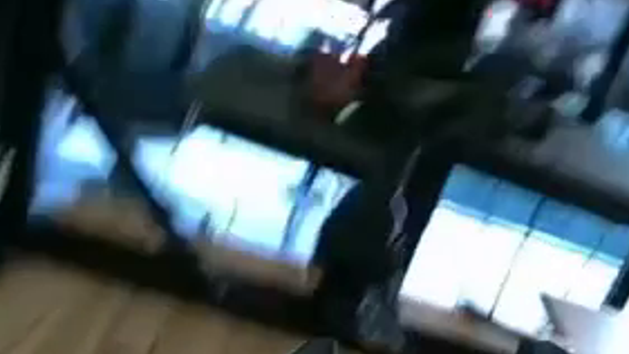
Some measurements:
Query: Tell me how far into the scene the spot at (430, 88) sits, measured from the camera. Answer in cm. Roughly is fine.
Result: The spot at (430, 88) sits about 51cm away.
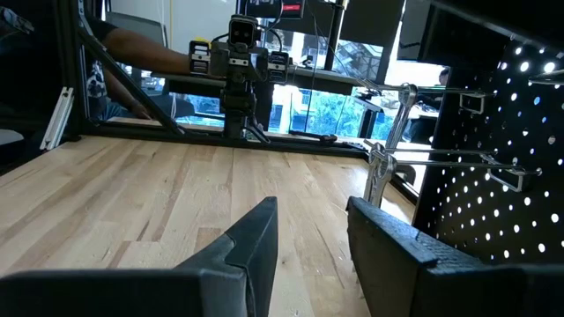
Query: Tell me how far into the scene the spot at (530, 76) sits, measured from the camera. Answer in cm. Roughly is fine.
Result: The spot at (530, 76) sits about 24cm away.
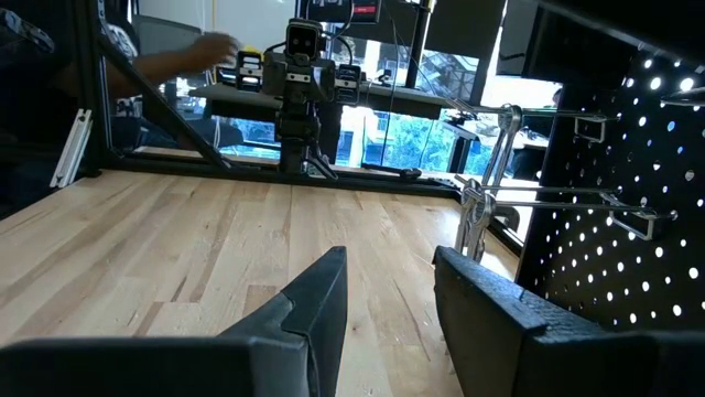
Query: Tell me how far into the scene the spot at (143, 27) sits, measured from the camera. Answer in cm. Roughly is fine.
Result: The spot at (143, 27) sits about 226cm away.
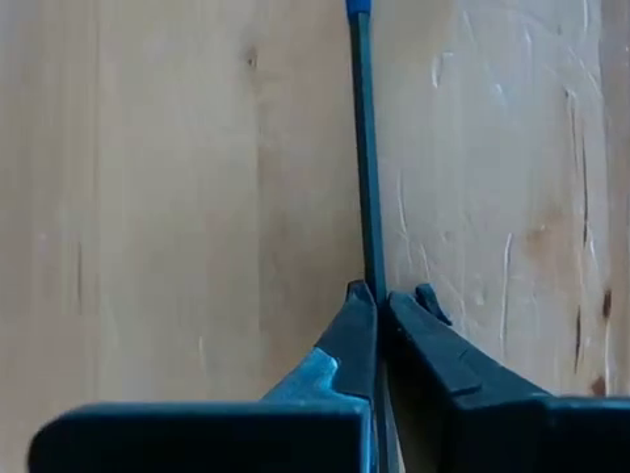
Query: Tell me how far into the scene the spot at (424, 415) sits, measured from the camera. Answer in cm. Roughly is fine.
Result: The spot at (424, 415) sits about 7cm away.
